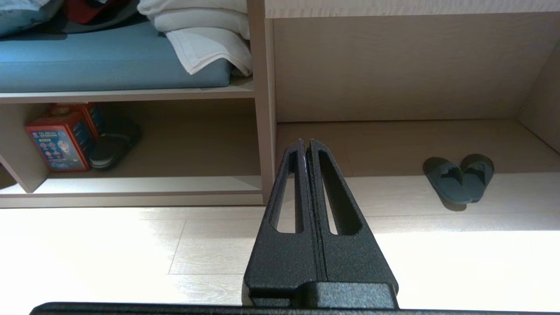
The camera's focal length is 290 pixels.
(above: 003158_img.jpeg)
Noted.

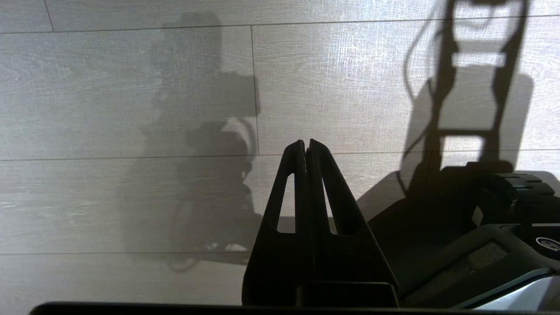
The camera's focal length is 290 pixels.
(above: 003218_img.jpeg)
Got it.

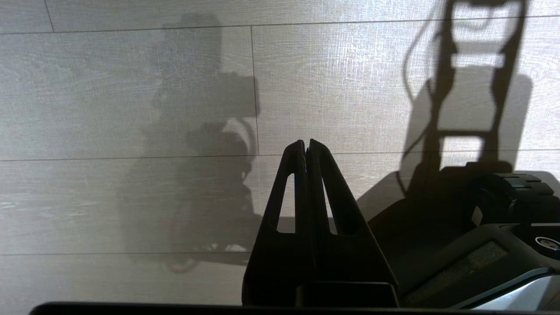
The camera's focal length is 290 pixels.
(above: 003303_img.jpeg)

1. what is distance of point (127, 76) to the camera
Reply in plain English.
From the lens, point (127, 76) is about 16.7 inches away.
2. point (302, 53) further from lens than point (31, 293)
no
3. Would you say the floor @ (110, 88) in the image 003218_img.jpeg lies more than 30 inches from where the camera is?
no
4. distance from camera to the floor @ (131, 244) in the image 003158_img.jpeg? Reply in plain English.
The distance from the camera to the floor @ (131, 244) in the image 003158_img.jpeg comes out to 34.4 inches.
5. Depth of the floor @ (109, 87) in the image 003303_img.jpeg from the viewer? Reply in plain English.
Looking through the camera, the floor @ (109, 87) in the image 003303_img.jpeg is about 17.0 inches away.
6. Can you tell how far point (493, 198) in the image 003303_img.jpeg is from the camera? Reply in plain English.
Along the camera's viewing axis, point (493, 198) in the image 003303_img.jpeg is 16.0 inches out.
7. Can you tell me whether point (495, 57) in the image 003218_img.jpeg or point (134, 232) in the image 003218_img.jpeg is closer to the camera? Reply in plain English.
Comparing how far point (495, 57) in the image 003218_img.jpeg and point (134, 232) in the image 003218_img.jpeg are from the camera, the nearer is point (495, 57) in the image 003218_img.jpeg.
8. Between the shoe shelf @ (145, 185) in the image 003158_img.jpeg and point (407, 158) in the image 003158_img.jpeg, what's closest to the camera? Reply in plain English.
The nearer to the camera, of the shoe shelf @ (145, 185) in the image 003158_img.jpeg and point (407, 158) in the image 003158_img.jpeg, is the shoe shelf @ (145, 185) in the image 003158_img.jpeg.
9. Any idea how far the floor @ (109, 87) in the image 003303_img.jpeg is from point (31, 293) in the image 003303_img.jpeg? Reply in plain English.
Going straight from the floor @ (109, 87) in the image 003303_img.jpeg to point (31, 293) in the image 003303_img.jpeg covers 19.9 inches.
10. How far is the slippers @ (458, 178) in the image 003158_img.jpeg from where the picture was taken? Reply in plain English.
The range from the camera to the slippers @ (458, 178) in the image 003158_img.jpeg is 39.4 inches.
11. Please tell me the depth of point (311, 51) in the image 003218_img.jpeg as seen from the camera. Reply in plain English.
Looking through the camera, point (311, 51) in the image 003218_img.jpeg is about 16.0 inches away.
